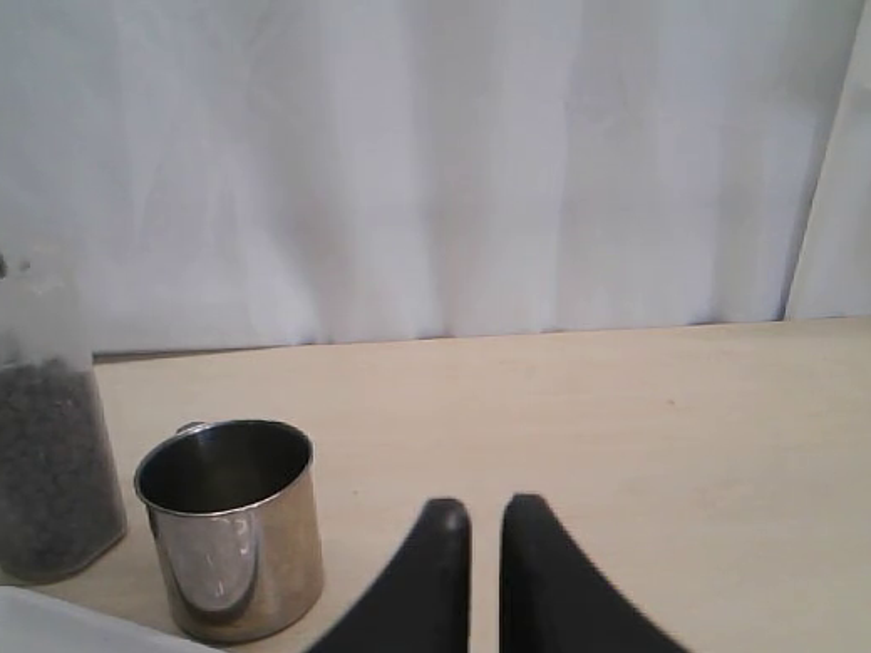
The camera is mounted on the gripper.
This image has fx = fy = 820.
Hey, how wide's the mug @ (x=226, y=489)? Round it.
approx. 8 centimetres
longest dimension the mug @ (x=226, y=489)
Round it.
approx. 11 centimetres
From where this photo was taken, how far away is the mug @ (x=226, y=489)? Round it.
approx. 44 centimetres
